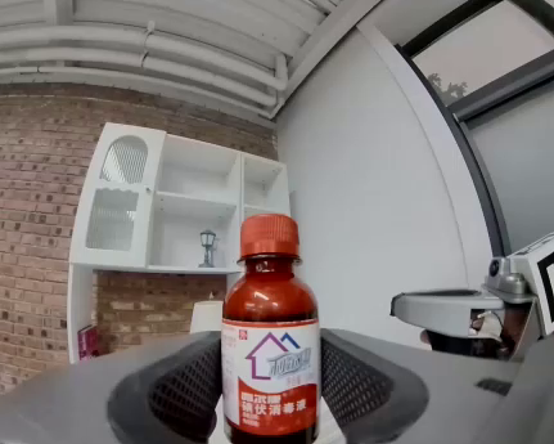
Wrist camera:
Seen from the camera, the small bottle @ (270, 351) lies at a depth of 0.072 m.
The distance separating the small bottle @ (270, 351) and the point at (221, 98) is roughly 1.683 m.
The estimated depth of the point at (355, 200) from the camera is 0.961 m.
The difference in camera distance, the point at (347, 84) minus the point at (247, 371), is 1.013 m.
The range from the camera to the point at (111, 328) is 0.705 m.
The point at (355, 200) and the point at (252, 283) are 0.974 m apart.
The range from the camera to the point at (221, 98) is 1.342 m.
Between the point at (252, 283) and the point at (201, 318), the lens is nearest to the point at (252, 283).
